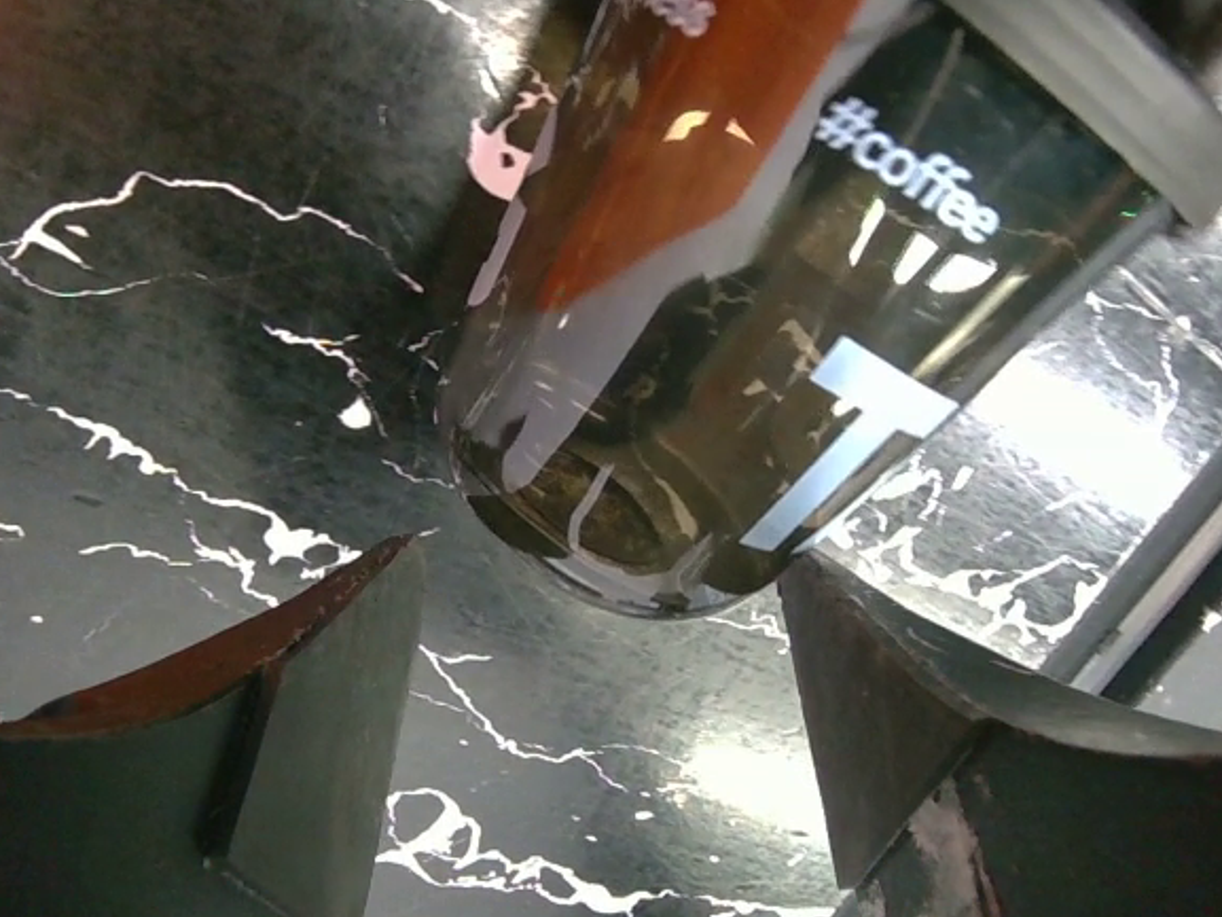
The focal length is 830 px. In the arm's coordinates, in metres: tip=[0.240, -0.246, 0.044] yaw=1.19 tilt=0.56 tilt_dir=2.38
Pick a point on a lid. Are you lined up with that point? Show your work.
Lid: at (1032, 3)
Going straight down, the gripper lands at: (608, 563)
Gap right in the image ≈ 0.027 m
Gap up in the image ≈ 0.084 m
Image right, in the arm's axes = (cos(yaw), sin(yaw)) = (cos(1.19), sin(1.19)) = (0.372, 0.928)
Image up, in the arm's axes = (-sin(yaw), cos(yaw)) = (-0.928, 0.372)
Move = gap right × image right + gap up × image up = 0.027 × (0.372, 0.928) + 0.084 × (-0.928, 0.372) = (-0.068, 0.056) m
Goal = tip + move = (0.240, -0.246) + (-0.068, 0.056) = (0.172, -0.190) m
Distance to move = √((-0.068)² + 0.056²) = 0.088 m
Lined up (within 0.02 m)? 0.088 ≥ 0.02, so no
